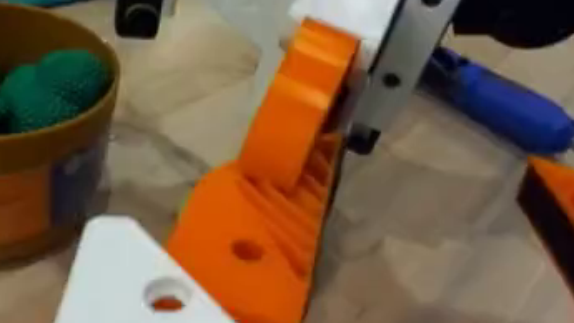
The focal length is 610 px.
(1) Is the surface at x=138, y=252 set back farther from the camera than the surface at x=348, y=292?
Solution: no
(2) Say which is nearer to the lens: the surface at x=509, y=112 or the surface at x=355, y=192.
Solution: surface at x=355, y=192
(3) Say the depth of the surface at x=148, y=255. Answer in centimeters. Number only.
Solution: 11.3
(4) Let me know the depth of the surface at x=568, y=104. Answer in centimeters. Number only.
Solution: 63.0
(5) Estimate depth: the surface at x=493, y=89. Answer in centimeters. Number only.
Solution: 53.8
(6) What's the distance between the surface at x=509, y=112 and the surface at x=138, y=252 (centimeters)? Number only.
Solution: 46.9
